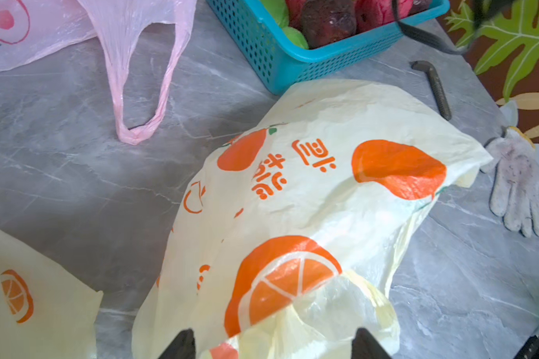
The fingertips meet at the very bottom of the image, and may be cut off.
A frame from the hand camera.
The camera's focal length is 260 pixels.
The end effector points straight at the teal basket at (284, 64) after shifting 13 millimetres right and 78 millimetres up.
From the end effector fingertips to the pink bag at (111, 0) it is 332 millimetres.
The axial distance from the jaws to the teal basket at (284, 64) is 281 millimetres.
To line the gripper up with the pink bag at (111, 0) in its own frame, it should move 162 millimetres left and 133 millimetres up.
